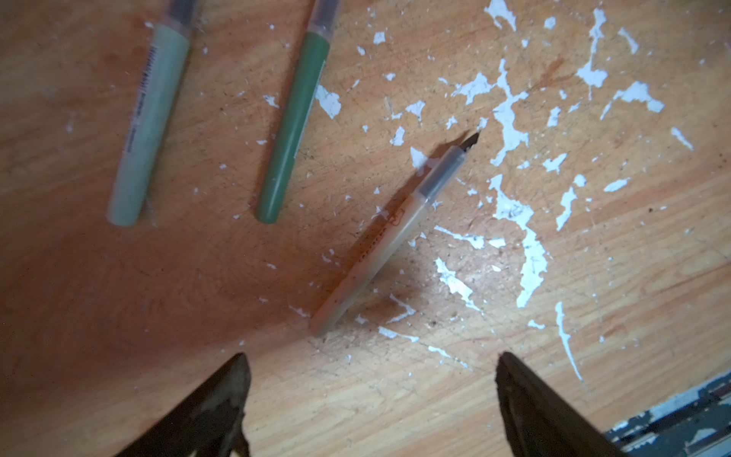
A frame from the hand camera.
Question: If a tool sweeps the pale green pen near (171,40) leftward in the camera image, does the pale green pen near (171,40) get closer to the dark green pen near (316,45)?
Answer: no

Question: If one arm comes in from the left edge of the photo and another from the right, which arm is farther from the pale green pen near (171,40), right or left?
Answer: right

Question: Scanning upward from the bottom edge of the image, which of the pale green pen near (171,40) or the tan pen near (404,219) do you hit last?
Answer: the pale green pen

